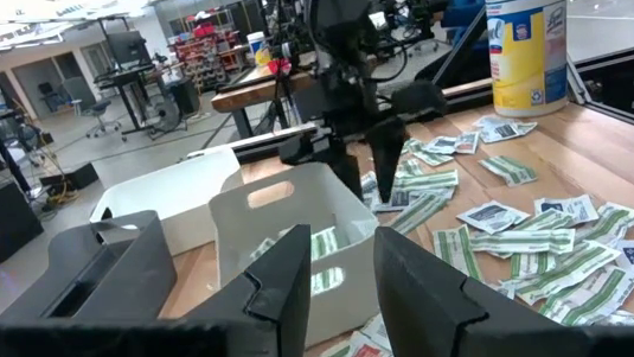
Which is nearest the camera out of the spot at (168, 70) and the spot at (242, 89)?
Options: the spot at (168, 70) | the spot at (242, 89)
the spot at (242, 89)
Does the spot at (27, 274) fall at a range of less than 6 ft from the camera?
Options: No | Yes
No
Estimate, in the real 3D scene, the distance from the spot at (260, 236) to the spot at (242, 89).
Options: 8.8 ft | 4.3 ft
4.3 ft
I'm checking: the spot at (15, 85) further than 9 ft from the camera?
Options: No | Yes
Yes
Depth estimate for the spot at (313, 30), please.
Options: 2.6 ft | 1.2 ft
1.2 ft
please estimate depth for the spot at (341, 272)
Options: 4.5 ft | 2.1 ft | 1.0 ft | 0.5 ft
1.0 ft
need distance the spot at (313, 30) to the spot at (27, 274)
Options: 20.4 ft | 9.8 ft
9.8 ft
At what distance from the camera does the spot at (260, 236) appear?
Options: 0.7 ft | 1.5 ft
1.5 ft
